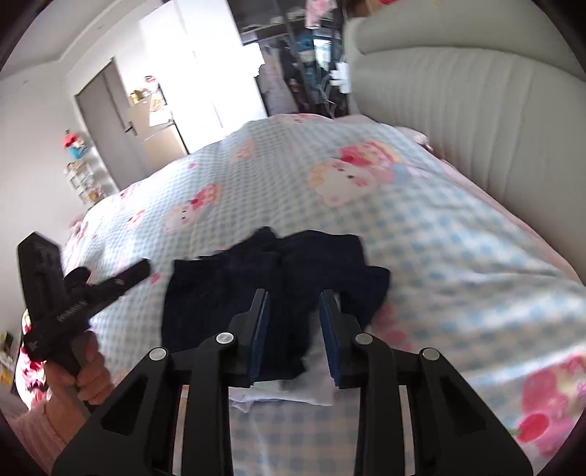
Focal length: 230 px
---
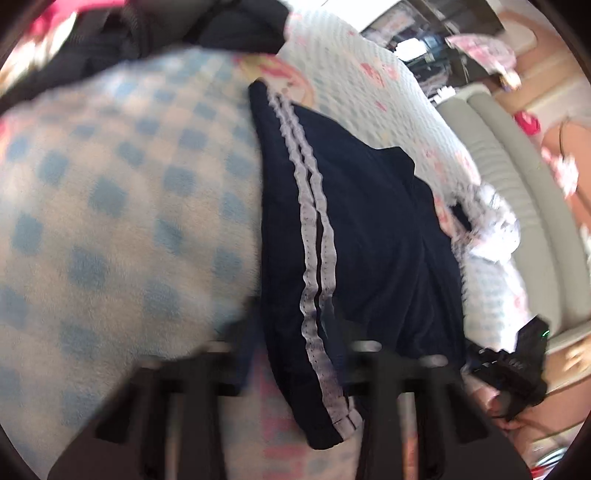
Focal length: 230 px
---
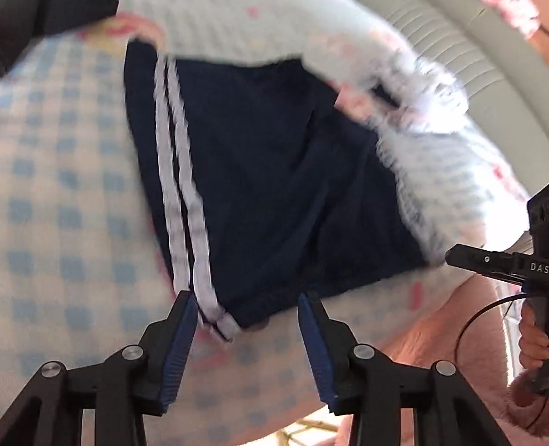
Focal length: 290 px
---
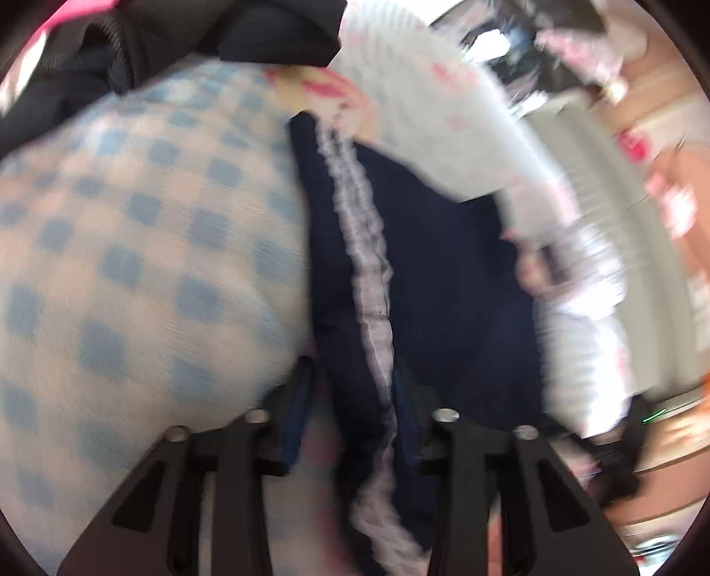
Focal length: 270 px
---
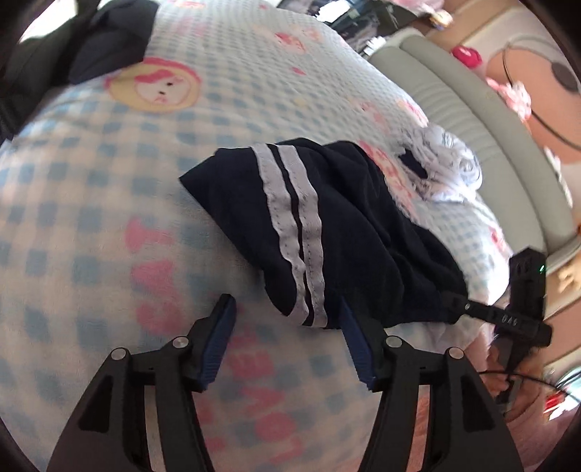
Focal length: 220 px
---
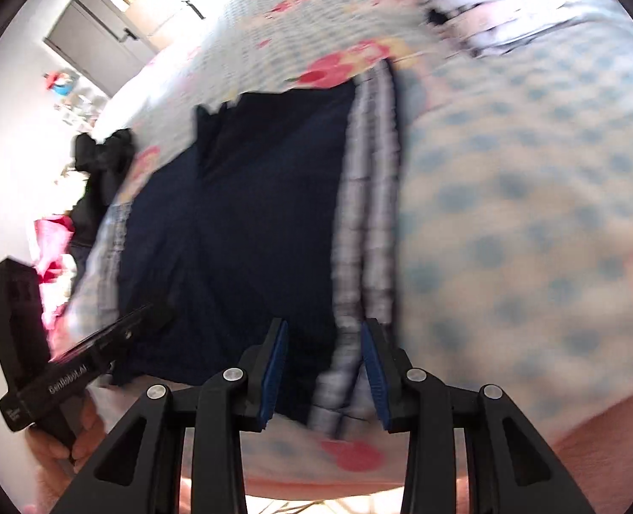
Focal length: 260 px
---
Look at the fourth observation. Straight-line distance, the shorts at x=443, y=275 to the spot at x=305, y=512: 16 cm.
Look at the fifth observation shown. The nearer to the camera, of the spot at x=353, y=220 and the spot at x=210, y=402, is the spot at x=210, y=402.
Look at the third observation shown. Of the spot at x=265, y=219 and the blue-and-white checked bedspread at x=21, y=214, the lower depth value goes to the blue-and-white checked bedspread at x=21, y=214.
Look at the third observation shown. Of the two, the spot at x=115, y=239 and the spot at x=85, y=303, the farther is the spot at x=115, y=239.
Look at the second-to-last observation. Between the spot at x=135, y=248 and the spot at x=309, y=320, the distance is 10 cm.
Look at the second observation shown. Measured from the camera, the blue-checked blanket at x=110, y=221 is 7 cm away.
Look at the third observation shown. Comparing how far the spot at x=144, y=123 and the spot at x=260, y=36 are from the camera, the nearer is the spot at x=144, y=123.
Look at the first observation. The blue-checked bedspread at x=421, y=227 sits 27 cm from the camera.
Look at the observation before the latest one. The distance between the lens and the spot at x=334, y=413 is 12 cm.
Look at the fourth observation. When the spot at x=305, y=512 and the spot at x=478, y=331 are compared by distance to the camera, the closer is the spot at x=305, y=512.
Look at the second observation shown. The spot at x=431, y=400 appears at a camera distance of 4 cm.
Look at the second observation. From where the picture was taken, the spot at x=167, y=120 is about 10 cm away.
